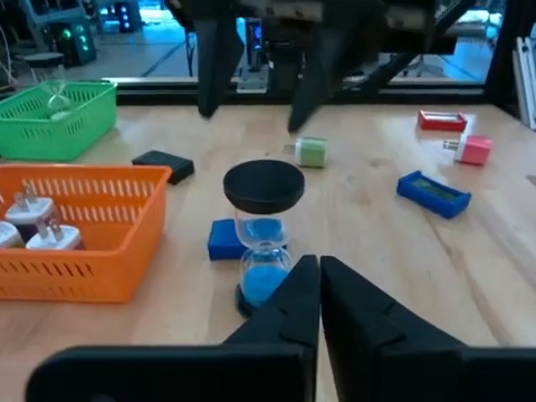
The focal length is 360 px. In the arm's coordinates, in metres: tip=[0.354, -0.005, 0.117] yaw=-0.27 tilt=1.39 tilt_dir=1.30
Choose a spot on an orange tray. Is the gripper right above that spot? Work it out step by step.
Orange tray: pixel (109, 197)
Going straight down, the gripper lands: below the image
Gap right in the image ~ -0.161 m
Gap up in the image ~ 0.185 m
Image right, in the arm's axes = (cos(yaw), sin(yaw)) = (cos(-0.27), sin(-0.27)) = (0.964, -0.267)
Image up, in the arm's axes = (-sin(yaw), cos(yaw)) = (0.267, 0.964)
Move = gap right * image right + gap up * image up = -0.161 * (0.964, -0.267) + 0.185 * (0.267, 0.964) = (-0.106, 0.221) m
New position = tip + move = (0.354, -0.005) + (-0.106, 0.221) = (0.248, 0.216) m
Distance to move = sqrt((-0.106)**2 + 0.221**2) = 0.245 m
Lined up (within 0.02 m)? 0.245 >= 0.02, so no
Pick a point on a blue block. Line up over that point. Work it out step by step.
Blue block: pixel (227, 249)
Going straight down, the gripper lands: below the image
Gap right in the image ~ -0.056 m
Gap up in the image ~ 0.142 m
Image right, in the arm's axes = (cos(yaw), sin(yaw)) = (cos(-0.27), sin(-0.27)) = (0.964, -0.267)
Image up, in the arm's axes = (-sin(yaw), cos(yaw)) = (0.267, 0.964)
Move = gap right * image right + gap up * image up = -0.056 * (0.964, -0.267) + 0.142 * (0.267, 0.964) = (-0.016, 0.152) m
New position = tip + move = (0.354, -0.005) + (-0.016, 0.152) = (0.338, 0.147) m
Distance to move = sqrt((-0.016)**2 + 0.152**2) = 0.153 m
Lined up already (within 0.02 m)? 0.153 >= 0.02, so no
